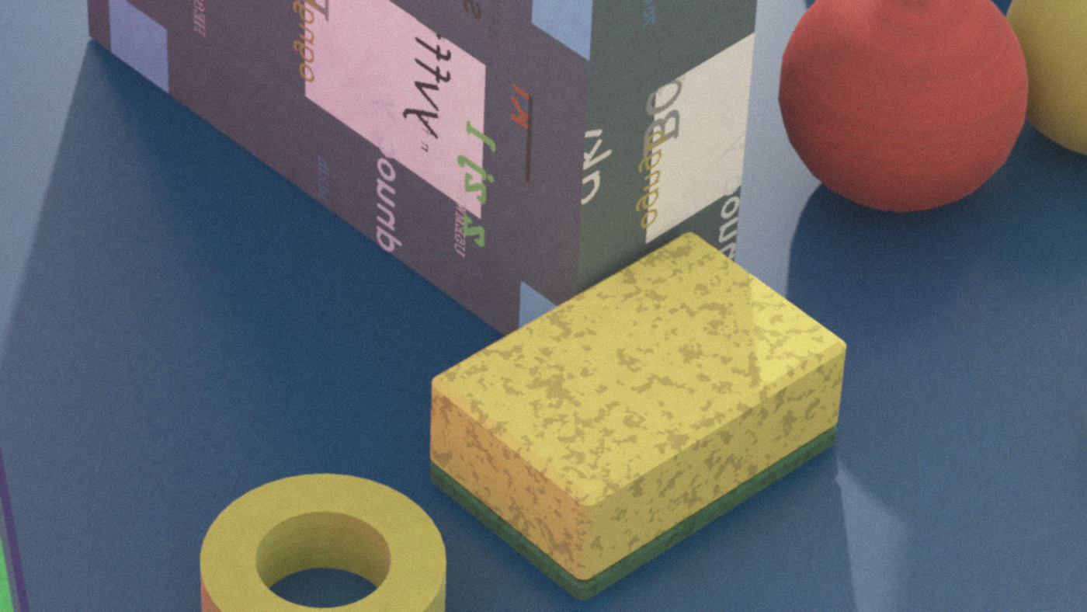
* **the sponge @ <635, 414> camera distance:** 96 cm
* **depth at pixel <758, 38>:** 113 cm
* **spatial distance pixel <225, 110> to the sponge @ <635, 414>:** 18 cm
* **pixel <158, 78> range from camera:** 110 cm
